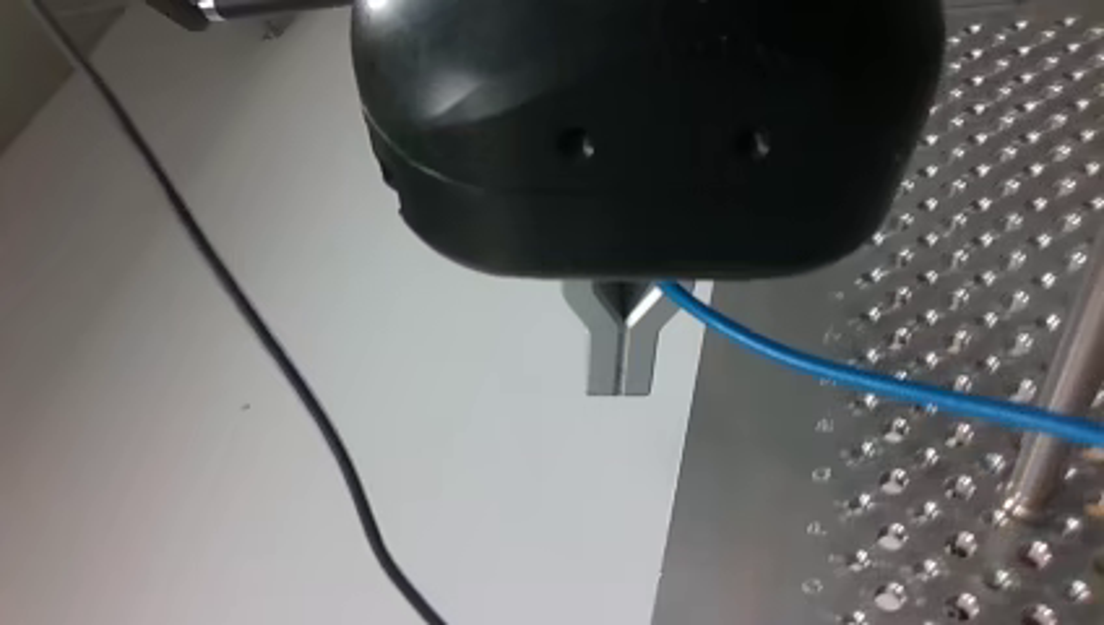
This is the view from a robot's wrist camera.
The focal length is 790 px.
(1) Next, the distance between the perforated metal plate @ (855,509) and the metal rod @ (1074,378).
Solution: 9.0 centimetres
